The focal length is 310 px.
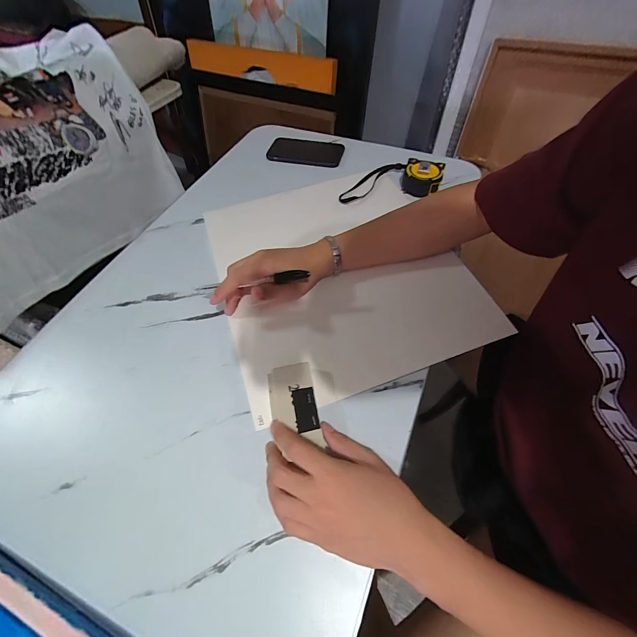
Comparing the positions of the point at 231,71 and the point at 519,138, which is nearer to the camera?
the point at 519,138

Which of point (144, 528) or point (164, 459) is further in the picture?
point (164, 459)

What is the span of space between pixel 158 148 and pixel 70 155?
0.549ft

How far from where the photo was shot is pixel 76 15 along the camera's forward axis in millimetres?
1473

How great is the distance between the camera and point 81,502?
12.43 inches

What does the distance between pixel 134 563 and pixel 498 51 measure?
3.678ft

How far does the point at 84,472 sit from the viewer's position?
1.086 feet

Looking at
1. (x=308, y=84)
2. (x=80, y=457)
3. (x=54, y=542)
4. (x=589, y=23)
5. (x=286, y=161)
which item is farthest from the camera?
(x=308, y=84)

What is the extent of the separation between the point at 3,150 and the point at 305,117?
89.9 cm

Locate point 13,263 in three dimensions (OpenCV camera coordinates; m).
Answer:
(-0.482, -0.087, 0.488)

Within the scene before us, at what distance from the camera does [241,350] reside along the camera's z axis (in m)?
0.394

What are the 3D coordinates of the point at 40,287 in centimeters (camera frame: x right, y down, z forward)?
(-48.0, -5.4, 53.3)

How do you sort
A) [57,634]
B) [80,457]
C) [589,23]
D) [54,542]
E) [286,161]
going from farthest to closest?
[589,23] > [286,161] > [80,457] > [54,542] > [57,634]

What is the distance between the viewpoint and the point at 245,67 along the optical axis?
110.8 centimetres

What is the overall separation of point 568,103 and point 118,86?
3.295ft

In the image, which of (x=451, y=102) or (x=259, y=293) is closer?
(x=259, y=293)

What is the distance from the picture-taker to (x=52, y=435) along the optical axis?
0.351m

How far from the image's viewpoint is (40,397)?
0.374m

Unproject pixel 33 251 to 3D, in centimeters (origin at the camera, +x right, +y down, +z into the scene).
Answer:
(-46.7, -10.9, 50.6)

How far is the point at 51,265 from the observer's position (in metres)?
0.535

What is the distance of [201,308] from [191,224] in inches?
7.28

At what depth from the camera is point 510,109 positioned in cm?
78.1

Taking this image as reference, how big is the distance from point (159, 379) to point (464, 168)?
0.610 meters
